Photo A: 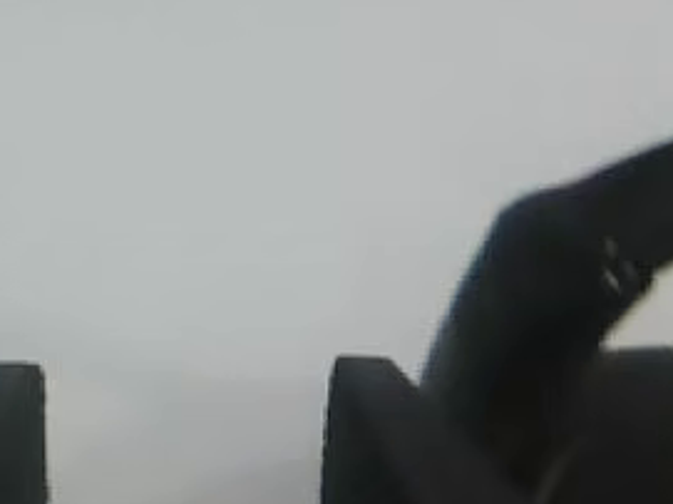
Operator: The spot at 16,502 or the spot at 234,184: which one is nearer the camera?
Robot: spot at 16,502
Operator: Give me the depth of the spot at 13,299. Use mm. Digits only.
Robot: 301
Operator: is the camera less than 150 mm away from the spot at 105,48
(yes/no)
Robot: No
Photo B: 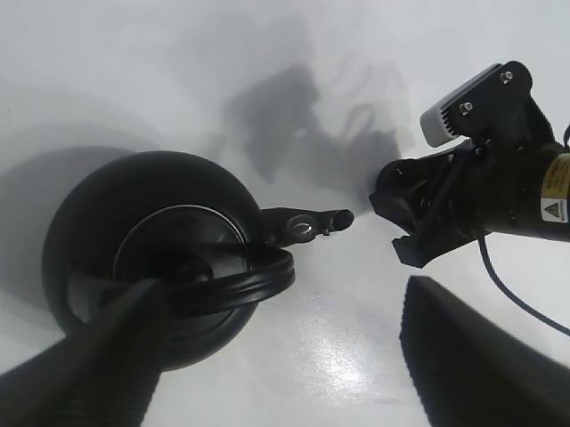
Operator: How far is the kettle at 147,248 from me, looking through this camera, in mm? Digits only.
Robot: 227
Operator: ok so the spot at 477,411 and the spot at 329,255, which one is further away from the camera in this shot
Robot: spot at 329,255
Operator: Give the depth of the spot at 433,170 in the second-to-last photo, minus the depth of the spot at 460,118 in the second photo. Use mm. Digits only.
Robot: 77
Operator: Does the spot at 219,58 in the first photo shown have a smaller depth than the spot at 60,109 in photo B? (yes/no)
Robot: No
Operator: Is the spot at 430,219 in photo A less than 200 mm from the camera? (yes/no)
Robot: No
